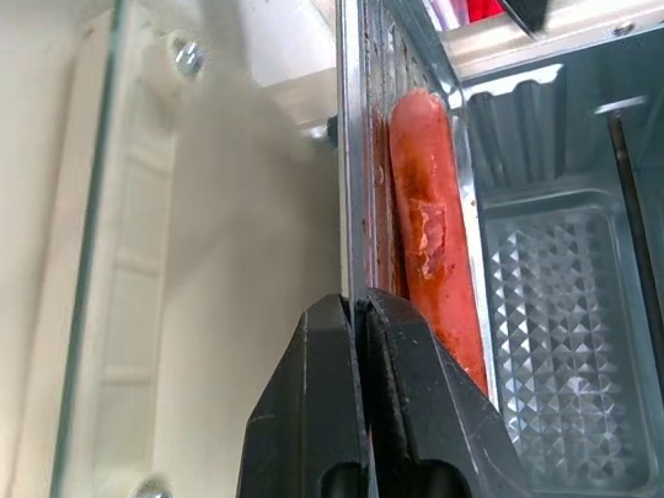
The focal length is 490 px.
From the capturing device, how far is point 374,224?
113 millimetres

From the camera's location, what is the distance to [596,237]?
336 mm

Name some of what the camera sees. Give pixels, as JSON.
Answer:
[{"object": "lowered door", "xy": [86, 279]}]

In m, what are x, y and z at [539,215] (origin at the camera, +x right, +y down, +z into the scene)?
(0.152, -0.024, 0.359)

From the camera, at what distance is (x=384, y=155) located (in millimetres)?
130

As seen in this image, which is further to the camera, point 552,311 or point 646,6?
point 552,311

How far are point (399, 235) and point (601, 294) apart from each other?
0.259 meters

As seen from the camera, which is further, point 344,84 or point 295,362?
point 344,84

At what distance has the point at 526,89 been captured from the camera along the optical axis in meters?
0.261

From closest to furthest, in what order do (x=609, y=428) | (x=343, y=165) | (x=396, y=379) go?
(x=396, y=379) < (x=343, y=165) < (x=609, y=428)

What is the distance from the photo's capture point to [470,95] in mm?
257

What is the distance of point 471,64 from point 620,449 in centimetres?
25.1

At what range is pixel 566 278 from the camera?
0.344m

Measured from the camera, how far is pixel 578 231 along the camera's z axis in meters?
0.344

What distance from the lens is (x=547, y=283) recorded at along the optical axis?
34.9cm

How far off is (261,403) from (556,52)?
227mm

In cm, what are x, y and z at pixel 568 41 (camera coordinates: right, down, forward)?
(11.4, -10.0, 23.6)

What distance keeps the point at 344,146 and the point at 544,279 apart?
0.964 feet
